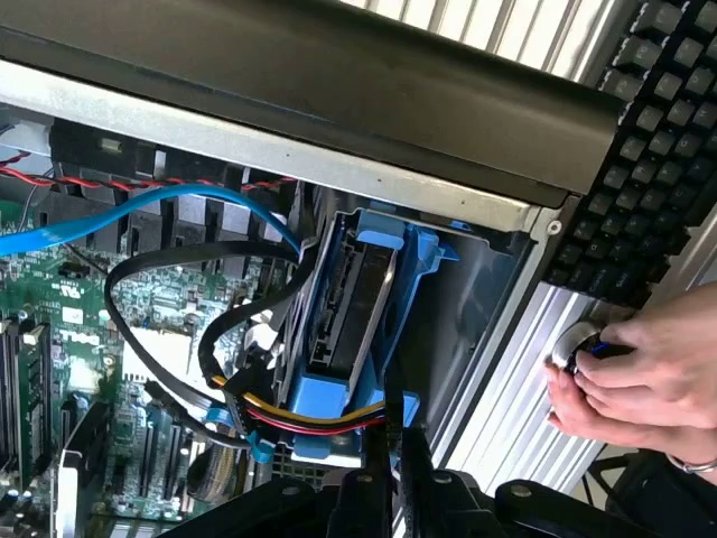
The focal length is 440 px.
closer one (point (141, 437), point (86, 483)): Point (86, 483)
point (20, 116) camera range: 18 centimeters
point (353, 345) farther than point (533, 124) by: 5 centimeters
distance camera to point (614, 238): 31 centimeters
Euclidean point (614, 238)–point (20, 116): 35 centimeters
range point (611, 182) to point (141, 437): 40 centimeters
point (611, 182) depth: 29 centimeters
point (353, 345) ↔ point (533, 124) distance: 10 centimeters
